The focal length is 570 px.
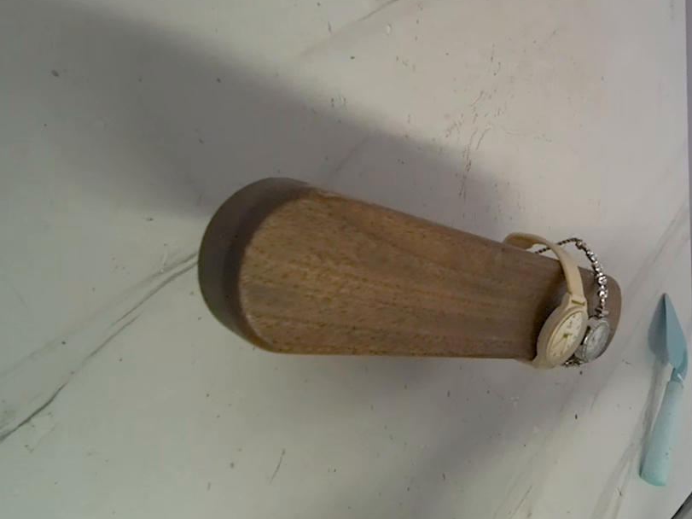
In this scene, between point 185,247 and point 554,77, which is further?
point 554,77

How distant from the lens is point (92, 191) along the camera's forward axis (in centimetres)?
22.7

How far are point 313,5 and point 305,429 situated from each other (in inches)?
7.43

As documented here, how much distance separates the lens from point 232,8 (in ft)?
0.857

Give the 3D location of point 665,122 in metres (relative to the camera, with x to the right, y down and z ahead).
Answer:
(0.371, -0.150, 0.604)

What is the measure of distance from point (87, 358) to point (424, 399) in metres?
0.177

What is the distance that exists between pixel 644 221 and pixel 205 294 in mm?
524

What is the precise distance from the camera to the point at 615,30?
0.517 m

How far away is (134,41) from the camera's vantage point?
236 mm

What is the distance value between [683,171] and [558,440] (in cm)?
40.6

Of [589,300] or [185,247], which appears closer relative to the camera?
[185,247]

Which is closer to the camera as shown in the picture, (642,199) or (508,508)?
(508,508)

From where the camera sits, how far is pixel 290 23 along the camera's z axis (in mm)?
280

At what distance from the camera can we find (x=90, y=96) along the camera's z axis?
0.227 meters

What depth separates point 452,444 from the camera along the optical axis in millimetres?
349

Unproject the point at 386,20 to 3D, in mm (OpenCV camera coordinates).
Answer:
(25, -122, 318)

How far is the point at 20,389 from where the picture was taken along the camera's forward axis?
21.3 cm

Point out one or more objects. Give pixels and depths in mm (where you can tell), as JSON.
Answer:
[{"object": "brown wooden stand", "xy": [383, 284], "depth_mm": 197}, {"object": "silver chain watch", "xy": [593, 340]}]
